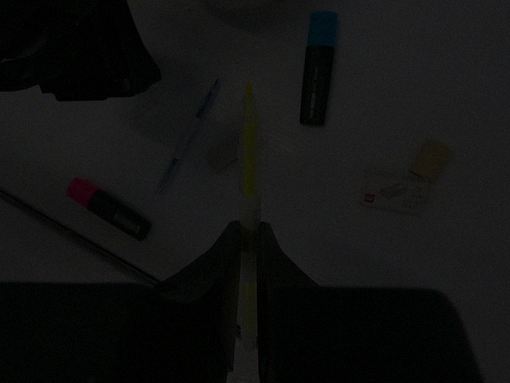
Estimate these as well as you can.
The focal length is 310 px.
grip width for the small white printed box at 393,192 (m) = 0.031
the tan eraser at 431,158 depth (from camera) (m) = 0.274
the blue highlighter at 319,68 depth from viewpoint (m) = 0.291
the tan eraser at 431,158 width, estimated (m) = 0.024
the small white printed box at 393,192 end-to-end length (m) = 0.054
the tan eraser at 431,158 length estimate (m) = 0.034
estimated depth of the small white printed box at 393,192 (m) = 0.273
